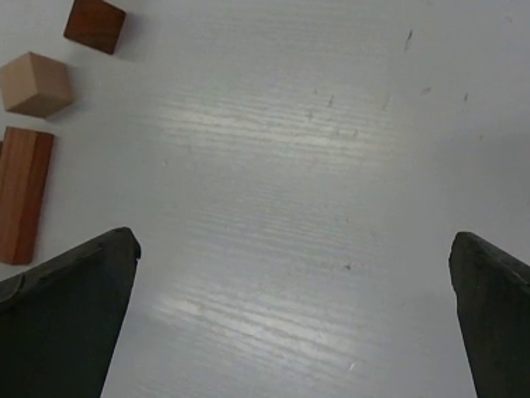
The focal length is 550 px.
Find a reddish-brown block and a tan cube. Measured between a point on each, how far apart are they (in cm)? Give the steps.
Reddish-brown block: at (26, 155), depth ~ 35.9 cm
Tan cube: at (35, 86), depth ~ 34.0 cm
Offset across the image ~ 4.5 cm
Depth offset = 35.9 - 34.0 = 1.9 cm
Straight-line distance = sqrt(offset across the image**2 + depth offset**2) = sqrt(4.5**2 + 1.9**2) = 4.9 cm
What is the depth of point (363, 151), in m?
0.291
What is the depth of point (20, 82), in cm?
34.5
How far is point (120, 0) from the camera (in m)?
0.359
